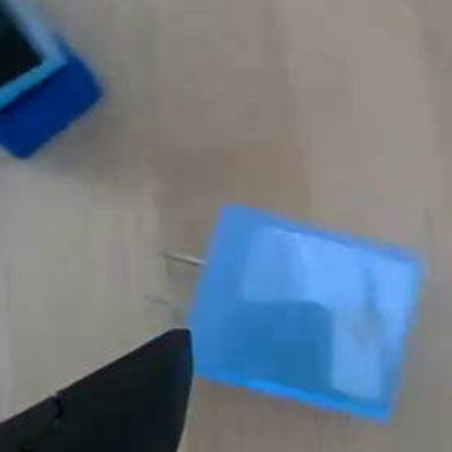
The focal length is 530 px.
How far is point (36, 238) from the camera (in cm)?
15.7
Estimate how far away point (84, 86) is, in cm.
15.7
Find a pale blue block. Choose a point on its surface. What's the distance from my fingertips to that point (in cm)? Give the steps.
Where the fingertips would meet: at (349, 355), depth ≈ 10.9 cm
Pale blue block: at (301, 319), depth ≈ 13.2 cm
Ahead = object depth - fingertip depth = 13.2 - 10.9 = 2.3 cm
Right of the fingertips ≈ -1.0 cm
Down from the fingertips ≈ -0.5 cm
Total distance = √(ahead² + right² + down²) = √(2.3² + (-1.0)² + (-0.5)²) = 2.6 cm
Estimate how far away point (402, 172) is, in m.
0.167
